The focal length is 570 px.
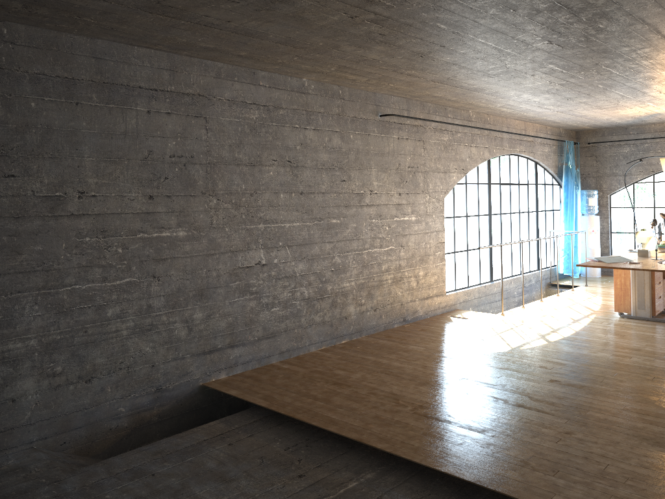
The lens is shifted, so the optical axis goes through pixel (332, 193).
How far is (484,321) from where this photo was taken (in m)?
6.43

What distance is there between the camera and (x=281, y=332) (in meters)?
5.02

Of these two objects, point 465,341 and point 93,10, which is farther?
point 465,341

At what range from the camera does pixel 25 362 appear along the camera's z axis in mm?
3503

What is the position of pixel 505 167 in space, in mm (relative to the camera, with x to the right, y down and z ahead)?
(10576, -1617, 35028)

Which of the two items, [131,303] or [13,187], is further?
[131,303]

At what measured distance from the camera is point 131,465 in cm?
324

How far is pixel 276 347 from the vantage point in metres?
4.97

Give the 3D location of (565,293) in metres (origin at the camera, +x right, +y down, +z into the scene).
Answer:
(3.31, 1.41, 8.14)

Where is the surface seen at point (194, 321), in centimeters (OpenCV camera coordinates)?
(-105, 97, 438)

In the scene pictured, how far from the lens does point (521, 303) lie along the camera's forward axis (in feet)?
27.7

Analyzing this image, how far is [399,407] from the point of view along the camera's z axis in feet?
12.6

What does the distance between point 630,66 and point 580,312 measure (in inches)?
122

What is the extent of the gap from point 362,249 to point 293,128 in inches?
58.2

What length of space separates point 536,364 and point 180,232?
308cm

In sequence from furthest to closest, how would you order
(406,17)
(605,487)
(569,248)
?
(569,248)
(406,17)
(605,487)

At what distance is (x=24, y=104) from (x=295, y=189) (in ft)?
7.63

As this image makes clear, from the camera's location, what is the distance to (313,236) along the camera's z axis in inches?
210

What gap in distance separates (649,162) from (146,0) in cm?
878

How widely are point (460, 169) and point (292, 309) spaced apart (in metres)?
3.22

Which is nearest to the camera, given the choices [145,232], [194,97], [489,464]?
[489,464]

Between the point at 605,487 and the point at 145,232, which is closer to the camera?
the point at 605,487

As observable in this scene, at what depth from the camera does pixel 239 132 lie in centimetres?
473
